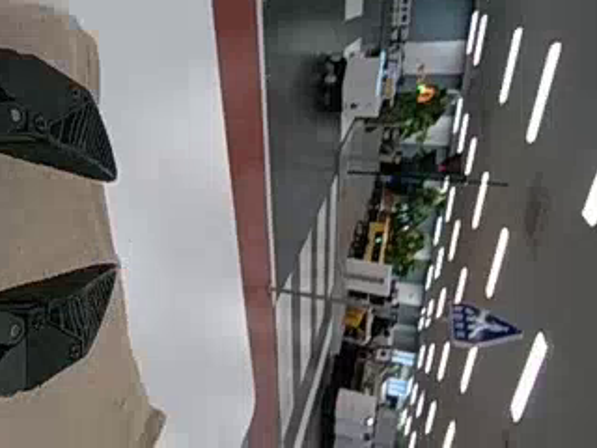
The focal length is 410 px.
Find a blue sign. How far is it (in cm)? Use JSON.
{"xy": [478, 329], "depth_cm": 297.1}
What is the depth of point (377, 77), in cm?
469.8
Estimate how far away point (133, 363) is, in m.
0.399
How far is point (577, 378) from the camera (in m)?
3.528
